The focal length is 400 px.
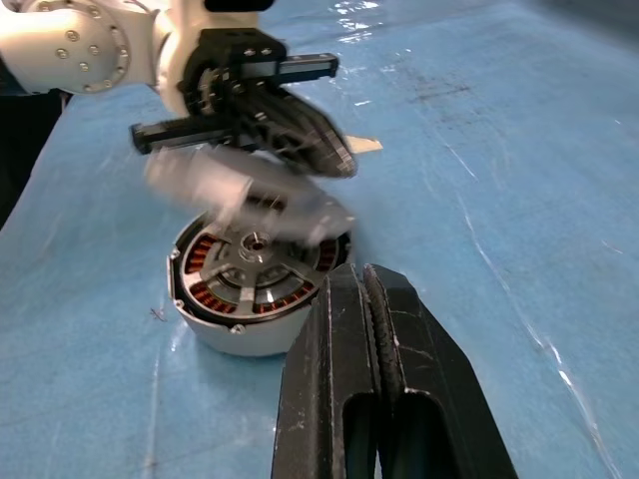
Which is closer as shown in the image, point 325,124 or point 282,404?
point 282,404

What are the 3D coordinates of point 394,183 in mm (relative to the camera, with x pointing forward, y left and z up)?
(268, -56, 41)

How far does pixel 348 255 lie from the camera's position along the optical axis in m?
0.19

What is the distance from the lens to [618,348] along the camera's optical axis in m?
0.17

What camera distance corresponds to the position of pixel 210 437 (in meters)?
0.17

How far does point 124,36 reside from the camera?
21.2 centimetres

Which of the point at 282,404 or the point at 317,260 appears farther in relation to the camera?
the point at 317,260

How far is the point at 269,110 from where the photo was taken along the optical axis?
181 millimetres

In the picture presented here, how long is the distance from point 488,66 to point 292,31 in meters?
0.26

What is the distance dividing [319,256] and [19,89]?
19.4 cm

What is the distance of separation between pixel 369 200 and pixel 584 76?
242 millimetres

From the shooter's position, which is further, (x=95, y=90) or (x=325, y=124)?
(x=95, y=90)

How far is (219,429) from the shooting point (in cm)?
16.8

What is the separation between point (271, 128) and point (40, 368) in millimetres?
170

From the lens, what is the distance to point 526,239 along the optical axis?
219mm

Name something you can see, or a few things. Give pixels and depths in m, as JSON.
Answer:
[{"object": "spoked rotor", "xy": [246, 275], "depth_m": 0.185}, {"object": "lid", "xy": [246, 195], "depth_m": 0.162}]

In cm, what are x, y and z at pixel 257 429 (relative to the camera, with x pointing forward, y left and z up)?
(16.7, 2.4, -8.0)

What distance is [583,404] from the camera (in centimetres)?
15.7
